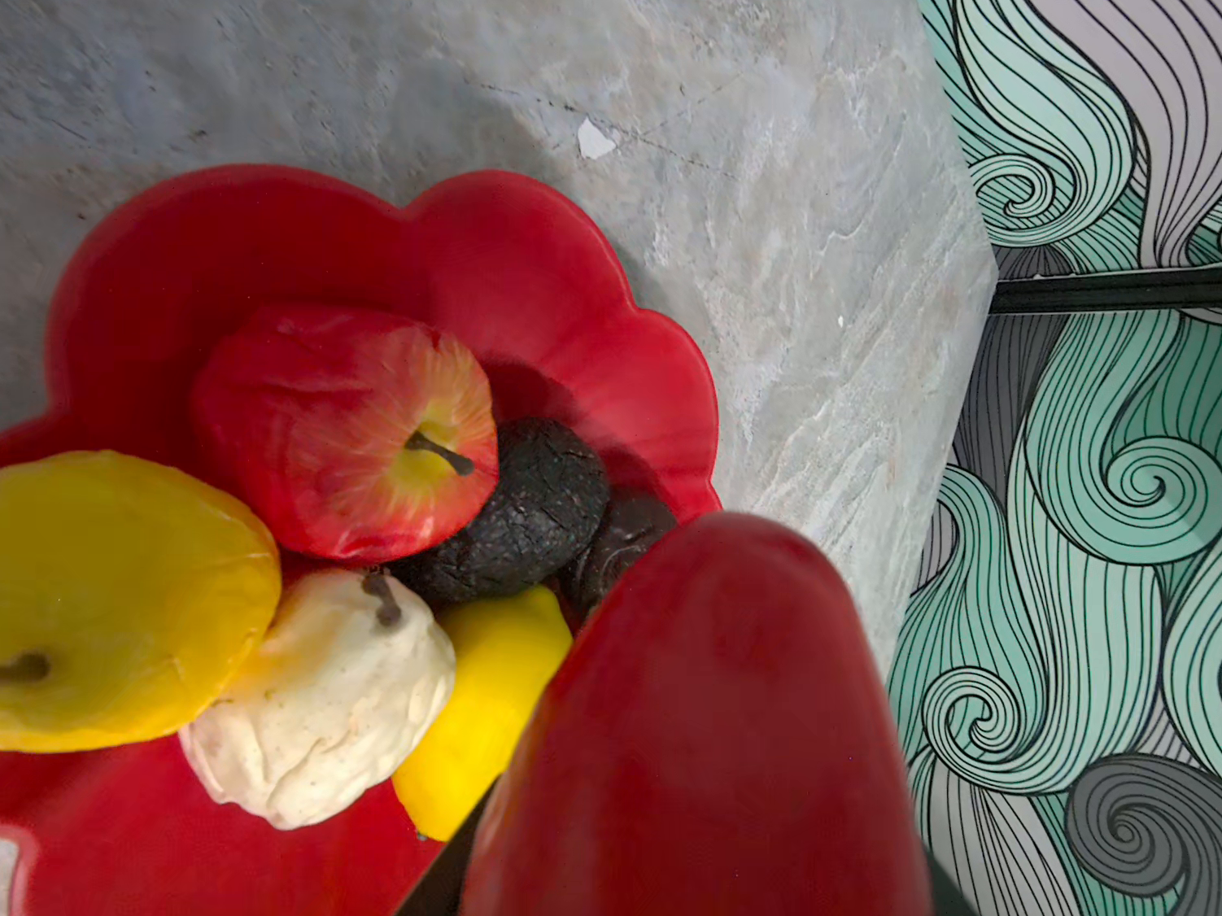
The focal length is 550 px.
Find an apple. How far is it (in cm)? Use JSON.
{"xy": [342, 399], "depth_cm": 12.8}
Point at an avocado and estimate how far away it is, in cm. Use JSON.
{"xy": [537, 521], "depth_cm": 19.1}
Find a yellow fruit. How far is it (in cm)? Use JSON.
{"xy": [93, 596], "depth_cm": 9.5}
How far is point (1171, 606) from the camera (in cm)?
55.6
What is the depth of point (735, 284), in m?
0.333
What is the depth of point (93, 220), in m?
0.145
